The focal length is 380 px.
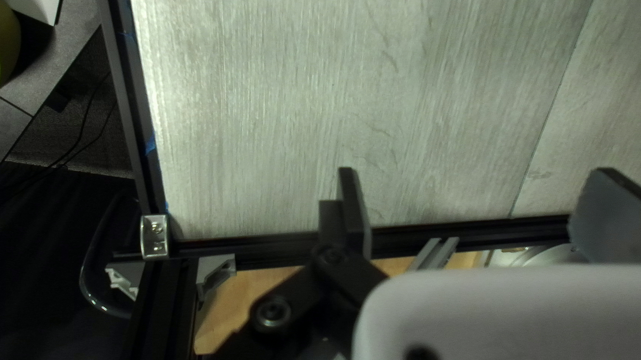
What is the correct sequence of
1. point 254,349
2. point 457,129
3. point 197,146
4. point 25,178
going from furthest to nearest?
1. point 25,178
2. point 457,129
3. point 197,146
4. point 254,349

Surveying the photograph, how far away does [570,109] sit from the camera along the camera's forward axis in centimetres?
31.8

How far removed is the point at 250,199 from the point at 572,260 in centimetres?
31.7

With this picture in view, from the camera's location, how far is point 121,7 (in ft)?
0.739

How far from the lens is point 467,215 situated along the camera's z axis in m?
0.360

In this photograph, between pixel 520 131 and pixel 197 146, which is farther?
pixel 520 131

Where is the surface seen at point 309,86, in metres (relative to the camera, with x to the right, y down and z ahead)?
(-0.007, -0.065, 0.268)

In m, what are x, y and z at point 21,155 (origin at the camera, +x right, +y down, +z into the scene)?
(-0.886, -0.072, 1.134)

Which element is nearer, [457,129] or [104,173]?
[457,129]

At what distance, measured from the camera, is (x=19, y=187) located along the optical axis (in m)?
1.005

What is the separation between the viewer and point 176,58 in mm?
243

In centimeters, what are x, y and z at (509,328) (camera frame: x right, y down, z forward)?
(3.5, 2.7, 7.2)

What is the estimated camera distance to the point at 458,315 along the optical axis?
0.075 m

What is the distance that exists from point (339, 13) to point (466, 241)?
0.227m

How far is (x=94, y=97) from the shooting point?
109.8 cm

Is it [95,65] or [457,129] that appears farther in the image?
[95,65]

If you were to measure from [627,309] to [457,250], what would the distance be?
0.287 m

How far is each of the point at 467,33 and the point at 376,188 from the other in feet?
0.441

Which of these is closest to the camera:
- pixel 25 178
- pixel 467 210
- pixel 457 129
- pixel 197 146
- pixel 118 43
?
pixel 118 43

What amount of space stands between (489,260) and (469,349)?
35.5 centimetres

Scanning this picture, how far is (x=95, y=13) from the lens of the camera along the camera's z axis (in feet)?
1.123

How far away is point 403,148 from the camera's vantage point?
0.309 metres

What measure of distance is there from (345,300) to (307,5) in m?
0.199
